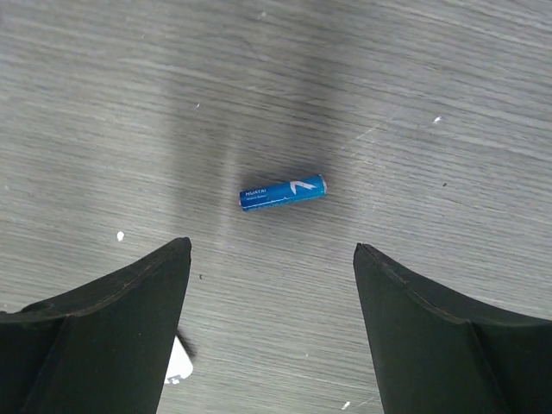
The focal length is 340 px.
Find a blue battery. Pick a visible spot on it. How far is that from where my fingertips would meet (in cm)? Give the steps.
Where the fingertips would meet: at (270, 247), depth ≈ 14.9 cm
Blue battery: at (307, 189), depth ≈ 16.4 cm
Ahead = object depth − fingertip depth = 16.4 − 14.9 = 1.5 cm
Right of the fingertips ≈ 1.7 cm
Down from the fingertips ≈ -2.6 cm
Total distance = √(ahead² + right² + down²) = √(1.5² + 1.7² + (-2.6)²) = 3.4 cm
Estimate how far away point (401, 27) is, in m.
0.14
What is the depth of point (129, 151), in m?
0.17
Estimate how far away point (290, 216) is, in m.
0.18
